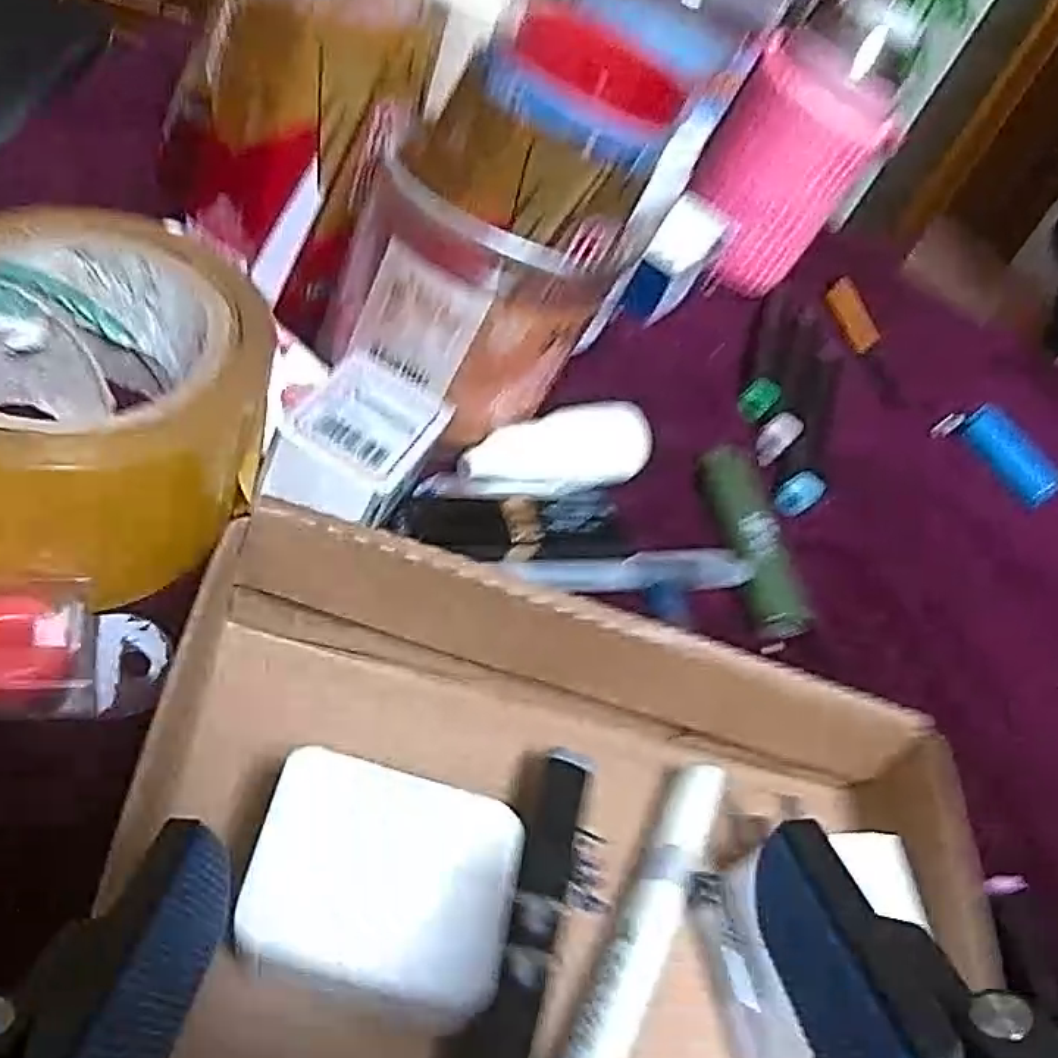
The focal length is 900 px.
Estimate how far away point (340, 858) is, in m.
0.163
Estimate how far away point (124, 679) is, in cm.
19.6
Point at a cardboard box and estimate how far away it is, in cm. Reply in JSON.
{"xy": [573, 632], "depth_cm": 21.5}
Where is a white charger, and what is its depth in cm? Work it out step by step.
Position in the image: (375, 904)
Endpoints: (256, 843), (504, 926)
Span in the image = √((504 - 256)² + (926 - 843)²) = 262 px
True span ≈ 5.0 cm
Distance = focal length · true span / span in the image = 900 · 5.0 / 262 = 17.2 cm
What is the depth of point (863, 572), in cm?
34.5
